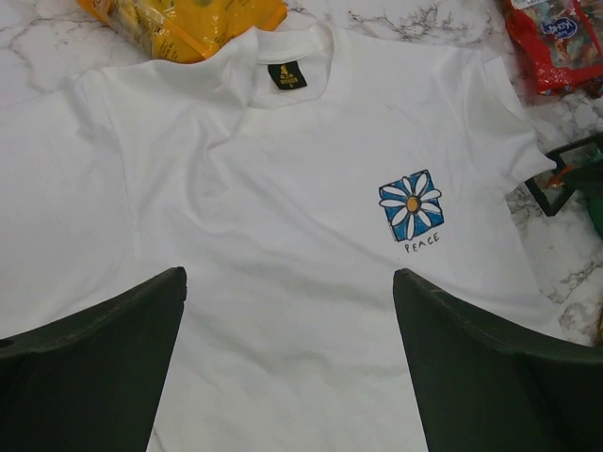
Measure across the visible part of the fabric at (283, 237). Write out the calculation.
Physical size: about 55.7 cm
Edge pixels: (10, 239), (518, 236)
Size in pixels = sqrt((518 - 10)^2 + (239 - 236)^2) = 508 px
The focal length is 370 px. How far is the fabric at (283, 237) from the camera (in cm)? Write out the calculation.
Distance = focal length * physical size / size in pixels = 370 * 55.7 / 508 = 40.6 cm
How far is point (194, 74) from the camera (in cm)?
32.5
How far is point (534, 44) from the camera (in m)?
0.528
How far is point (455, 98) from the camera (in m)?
0.478
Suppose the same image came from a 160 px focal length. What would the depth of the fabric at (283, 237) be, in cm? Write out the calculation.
Distance = focal length * physical size / size in pixels = 160 * 55.7 / 508 = 17.5 cm
